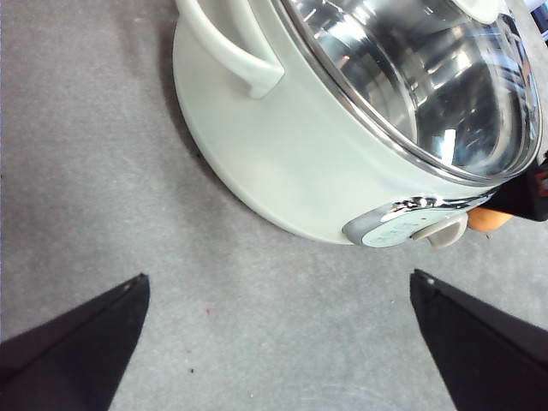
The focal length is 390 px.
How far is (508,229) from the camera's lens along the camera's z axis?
475 millimetres

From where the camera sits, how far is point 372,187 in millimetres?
211

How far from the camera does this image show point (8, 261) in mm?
206

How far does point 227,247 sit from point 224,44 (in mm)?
144

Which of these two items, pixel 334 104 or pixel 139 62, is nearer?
pixel 334 104

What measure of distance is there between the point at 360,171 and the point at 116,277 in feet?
0.503

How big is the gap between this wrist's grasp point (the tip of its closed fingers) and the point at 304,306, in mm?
165

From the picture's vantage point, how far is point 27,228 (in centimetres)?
21.6

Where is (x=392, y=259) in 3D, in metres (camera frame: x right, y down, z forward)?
(0.102, 0.049, 0.355)

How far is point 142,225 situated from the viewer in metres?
0.249

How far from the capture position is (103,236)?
234 mm

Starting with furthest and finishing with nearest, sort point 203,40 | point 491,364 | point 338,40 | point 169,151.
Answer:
point 338,40 → point 169,151 → point 203,40 → point 491,364

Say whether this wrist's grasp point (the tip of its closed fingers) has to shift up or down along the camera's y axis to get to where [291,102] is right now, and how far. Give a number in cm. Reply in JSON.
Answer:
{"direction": "up", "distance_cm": 7.8}

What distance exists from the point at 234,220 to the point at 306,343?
0.103 meters

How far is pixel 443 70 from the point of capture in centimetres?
32.9

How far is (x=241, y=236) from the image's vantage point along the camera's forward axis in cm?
28.3

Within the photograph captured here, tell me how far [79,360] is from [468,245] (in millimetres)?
415

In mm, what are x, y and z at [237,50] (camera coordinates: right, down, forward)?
(-19, -69, 173)

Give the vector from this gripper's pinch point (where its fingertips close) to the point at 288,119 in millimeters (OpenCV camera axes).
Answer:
(4, -71, 67)

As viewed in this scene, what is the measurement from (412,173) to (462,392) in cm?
11.4

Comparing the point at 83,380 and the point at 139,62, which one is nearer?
the point at 83,380

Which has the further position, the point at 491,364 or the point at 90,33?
the point at 90,33

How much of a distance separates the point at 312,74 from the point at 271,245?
14.7cm

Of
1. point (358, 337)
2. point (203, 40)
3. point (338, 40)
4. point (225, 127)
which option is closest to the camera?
point (203, 40)

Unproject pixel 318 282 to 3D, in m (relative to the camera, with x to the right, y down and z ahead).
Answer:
(0.029, 0.059, 0.303)

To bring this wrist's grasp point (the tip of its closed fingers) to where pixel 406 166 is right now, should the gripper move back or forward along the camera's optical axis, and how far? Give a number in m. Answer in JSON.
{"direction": "forward", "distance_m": 0.059}

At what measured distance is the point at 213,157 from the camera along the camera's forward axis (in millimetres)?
253
